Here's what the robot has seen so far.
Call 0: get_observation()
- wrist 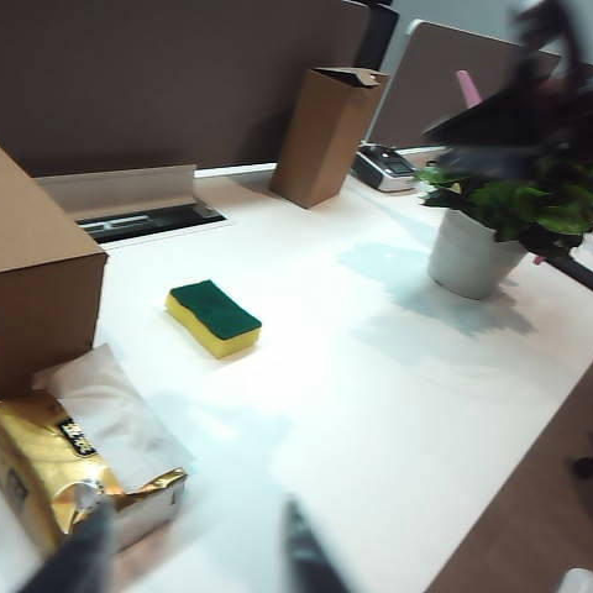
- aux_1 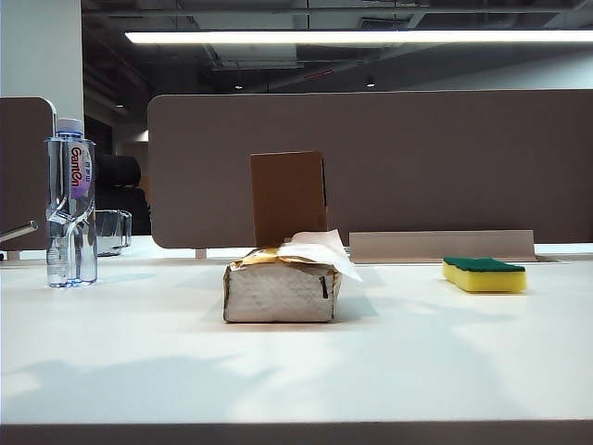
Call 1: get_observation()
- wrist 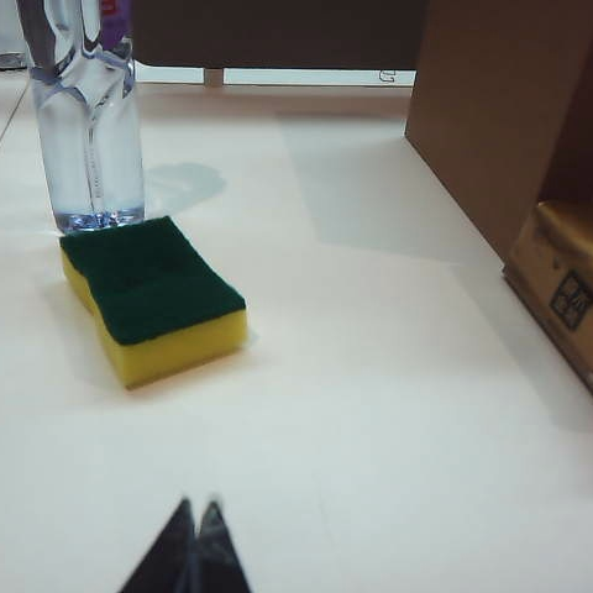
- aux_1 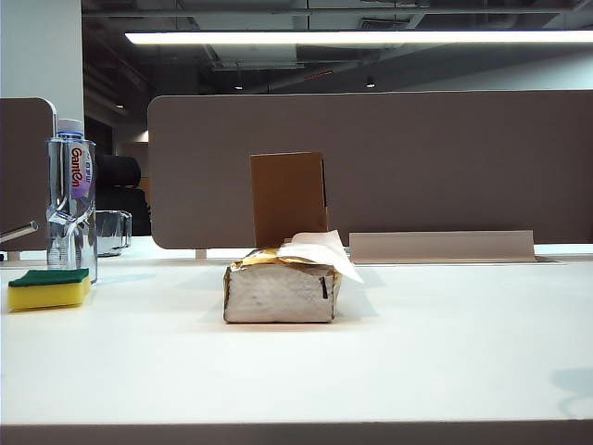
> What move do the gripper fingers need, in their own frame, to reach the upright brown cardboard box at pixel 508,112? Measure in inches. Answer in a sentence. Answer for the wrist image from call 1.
Go 6.9 in right, 0.3 in up and 12.6 in forward.
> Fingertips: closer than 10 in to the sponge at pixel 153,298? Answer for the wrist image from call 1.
Yep
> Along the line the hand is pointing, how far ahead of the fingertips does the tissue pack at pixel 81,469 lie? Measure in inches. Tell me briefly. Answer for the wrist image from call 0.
8.8 in.
